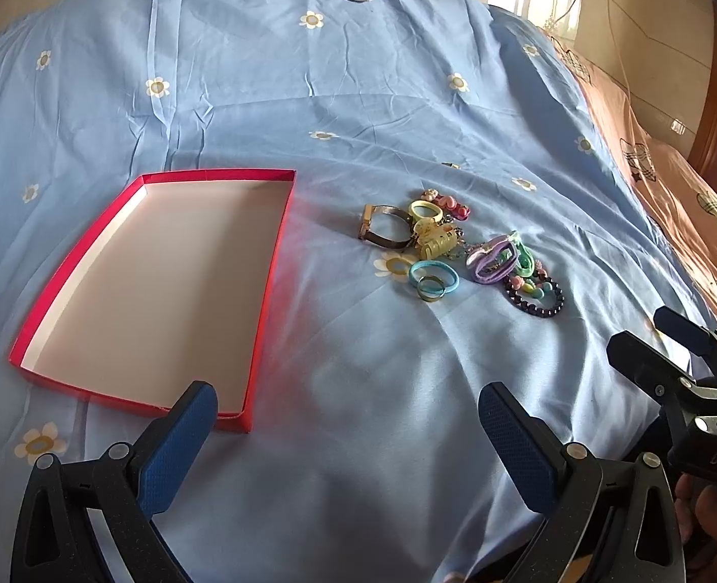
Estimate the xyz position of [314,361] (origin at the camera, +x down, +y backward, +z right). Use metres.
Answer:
(0.044, -0.193, -0.028)

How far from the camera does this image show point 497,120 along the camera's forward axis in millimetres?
548

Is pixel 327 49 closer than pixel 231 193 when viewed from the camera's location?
No

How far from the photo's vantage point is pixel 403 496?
0.134 meters

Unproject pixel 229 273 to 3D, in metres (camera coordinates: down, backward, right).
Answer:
(-0.015, -0.248, -0.108)

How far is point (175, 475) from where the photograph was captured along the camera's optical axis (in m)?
0.066

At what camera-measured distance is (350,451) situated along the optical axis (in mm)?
150

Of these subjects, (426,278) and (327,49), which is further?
(327,49)

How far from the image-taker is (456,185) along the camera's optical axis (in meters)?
0.383

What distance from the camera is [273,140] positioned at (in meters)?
0.434

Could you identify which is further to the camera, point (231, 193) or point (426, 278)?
point (231, 193)

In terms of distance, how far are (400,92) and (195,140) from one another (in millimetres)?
392

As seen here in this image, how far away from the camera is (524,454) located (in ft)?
0.235

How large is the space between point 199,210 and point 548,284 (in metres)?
0.372

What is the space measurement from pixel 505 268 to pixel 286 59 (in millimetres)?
535

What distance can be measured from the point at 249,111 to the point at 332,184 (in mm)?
272

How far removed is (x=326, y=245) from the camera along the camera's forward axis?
0.285 metres

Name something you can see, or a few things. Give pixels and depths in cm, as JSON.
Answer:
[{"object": "red box", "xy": [155, 286], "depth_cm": 22.7}]
